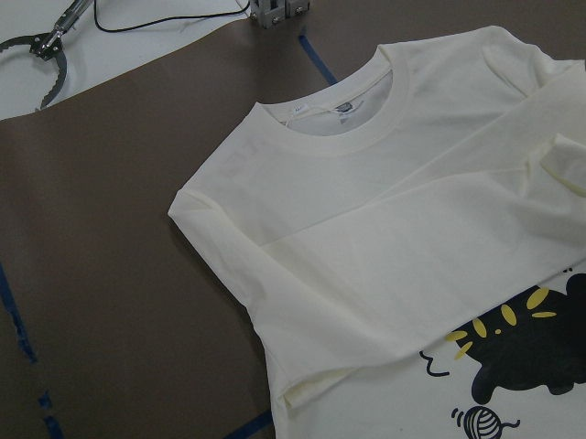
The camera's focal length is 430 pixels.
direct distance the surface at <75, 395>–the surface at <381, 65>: 462 mm
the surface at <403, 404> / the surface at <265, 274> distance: 165 mm
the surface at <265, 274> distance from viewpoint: 403 mm
